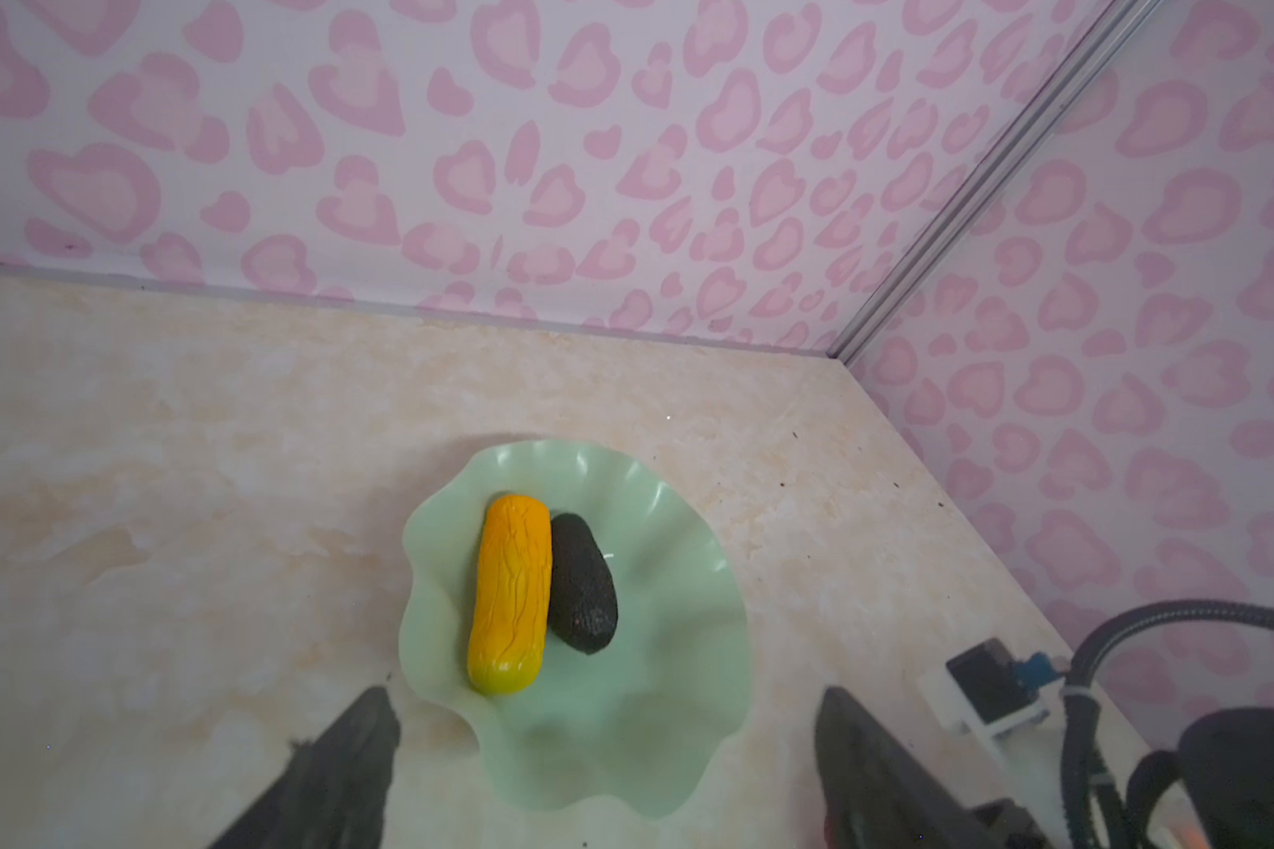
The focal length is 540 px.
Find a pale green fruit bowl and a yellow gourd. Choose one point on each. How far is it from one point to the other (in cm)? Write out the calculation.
Pale green fruit bowl: at (623, 719), depth ≈ 33.7 cm
Yellow gourd: at (506, 646), depth ≈ 30.7 cm
Difference in the image plane ≈ 8.8 cm
Depth difference = 33.7 - 30.7 = 3.0 cm
Distance = sqrt(difference in the image plane^2 + depth difference^2) = sqrt(8.8^2 + 3.0^2) = 9.3 cm
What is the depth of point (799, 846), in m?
0.339
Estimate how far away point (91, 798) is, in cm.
23.8
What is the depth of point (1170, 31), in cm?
56.5
